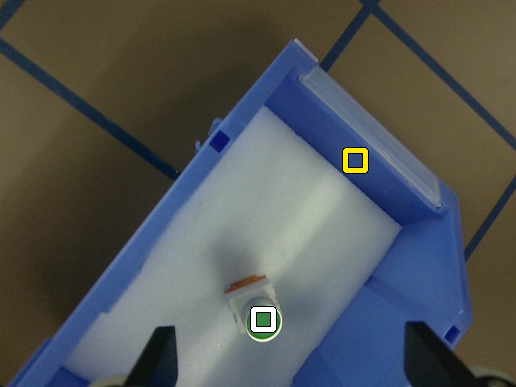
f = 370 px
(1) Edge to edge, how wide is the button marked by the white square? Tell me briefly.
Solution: About 2.8 cm, judging by the image.
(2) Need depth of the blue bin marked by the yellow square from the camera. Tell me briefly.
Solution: The camera is 32.6 cm from the blue bin marked by the yellow square.
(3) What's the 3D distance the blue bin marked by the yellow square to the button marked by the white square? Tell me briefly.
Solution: Best guess: 15.5 cm.
